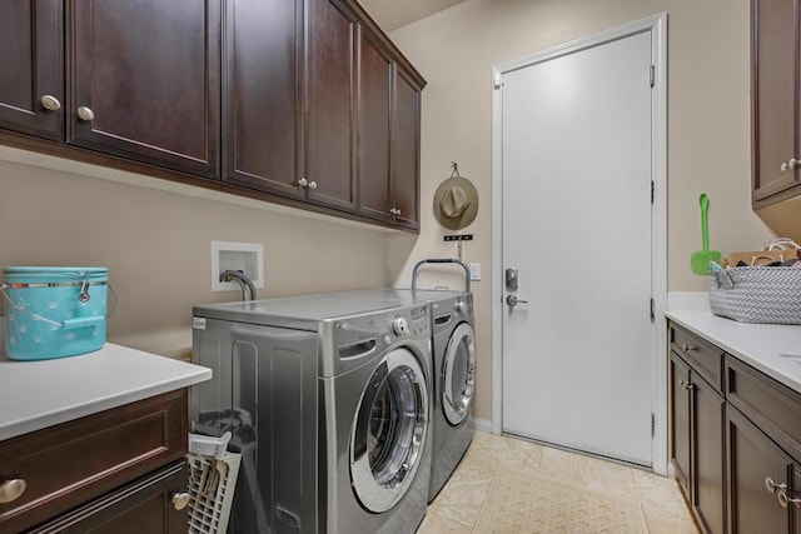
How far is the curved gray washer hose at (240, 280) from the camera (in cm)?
160.0
